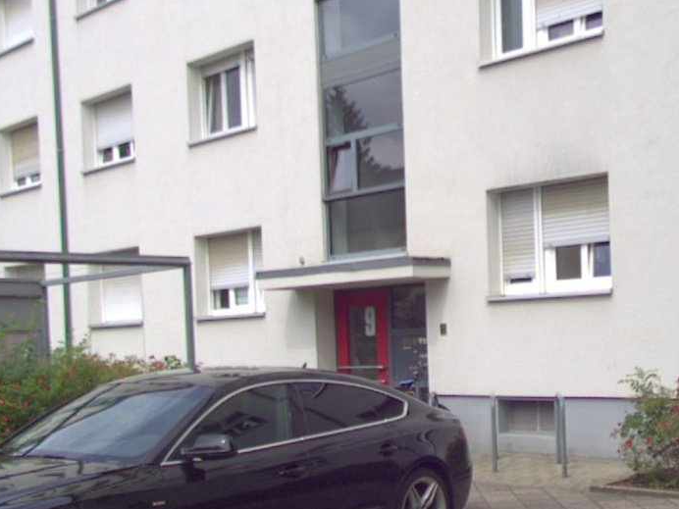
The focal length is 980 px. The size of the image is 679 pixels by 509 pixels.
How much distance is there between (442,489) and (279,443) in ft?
5.25

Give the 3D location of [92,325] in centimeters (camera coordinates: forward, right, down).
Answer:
(1888, -457, 133)

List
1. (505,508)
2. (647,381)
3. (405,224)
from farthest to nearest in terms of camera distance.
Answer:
1. (405,224)
2. (647,381)
3. (505,508)

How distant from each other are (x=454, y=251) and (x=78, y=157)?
9514mm

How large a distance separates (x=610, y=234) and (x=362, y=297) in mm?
4173

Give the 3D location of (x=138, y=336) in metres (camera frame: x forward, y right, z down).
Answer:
(17.60, -3.49, 1.44)

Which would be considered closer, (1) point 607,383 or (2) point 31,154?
(1) point 607,383

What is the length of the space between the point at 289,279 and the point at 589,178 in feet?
14.8

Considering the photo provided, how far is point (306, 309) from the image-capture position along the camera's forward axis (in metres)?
14.4

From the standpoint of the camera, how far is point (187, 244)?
54.4ft

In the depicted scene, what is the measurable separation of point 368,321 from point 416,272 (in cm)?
322

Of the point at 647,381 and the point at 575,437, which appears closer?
the point at 647,381

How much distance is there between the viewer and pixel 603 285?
1112 centimetres

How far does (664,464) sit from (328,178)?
6.98 meters

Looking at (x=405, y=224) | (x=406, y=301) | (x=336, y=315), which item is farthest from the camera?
(x=406, y=301)

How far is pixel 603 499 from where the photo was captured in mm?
8578

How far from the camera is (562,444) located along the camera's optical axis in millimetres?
9529

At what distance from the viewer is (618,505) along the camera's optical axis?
8.40 meters

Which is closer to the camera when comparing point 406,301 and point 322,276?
point 322,276

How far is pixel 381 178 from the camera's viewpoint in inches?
615

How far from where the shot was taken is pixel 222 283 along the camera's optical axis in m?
16.2

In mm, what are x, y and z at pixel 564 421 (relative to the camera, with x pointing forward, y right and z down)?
(9641, 2285, 1639)

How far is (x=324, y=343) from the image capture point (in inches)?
565
